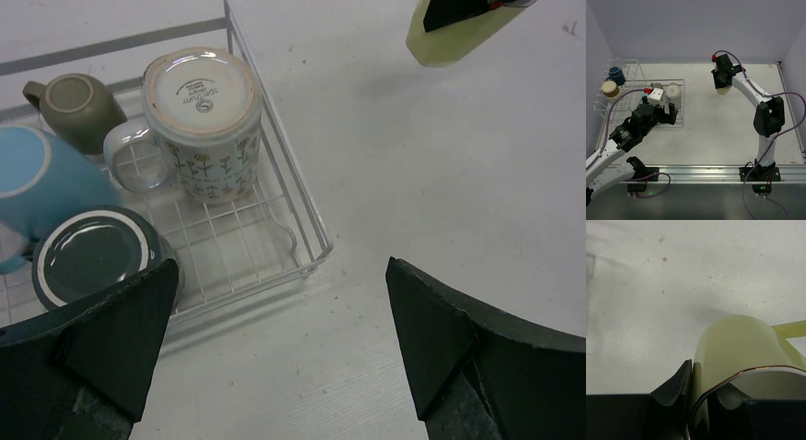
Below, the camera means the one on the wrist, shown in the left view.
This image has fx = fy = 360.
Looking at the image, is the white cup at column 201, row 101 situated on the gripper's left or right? Going by the photo, left.
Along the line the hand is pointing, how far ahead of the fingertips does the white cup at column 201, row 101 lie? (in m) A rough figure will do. Approx. 0.15 meters.
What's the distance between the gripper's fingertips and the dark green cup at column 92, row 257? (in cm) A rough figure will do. Estimated at 16 centimeters.
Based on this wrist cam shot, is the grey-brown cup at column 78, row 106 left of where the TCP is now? yes
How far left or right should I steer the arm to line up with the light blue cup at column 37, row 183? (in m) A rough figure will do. Should be 0.17 meters left.
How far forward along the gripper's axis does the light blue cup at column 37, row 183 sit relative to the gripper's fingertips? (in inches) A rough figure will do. 4 inches.
